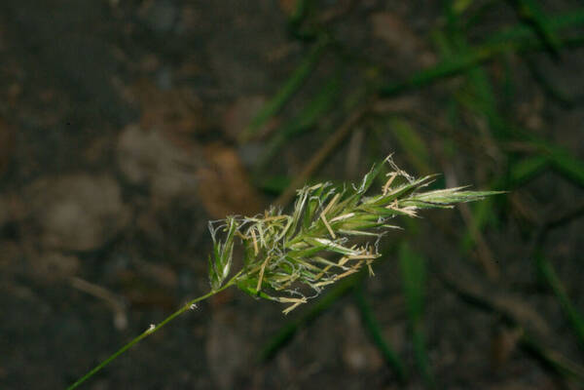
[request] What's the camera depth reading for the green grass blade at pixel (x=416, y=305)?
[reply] 7.8 inches
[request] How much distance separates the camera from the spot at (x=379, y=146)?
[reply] 8.2 inches
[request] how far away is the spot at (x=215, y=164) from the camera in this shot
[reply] 8.2 inches
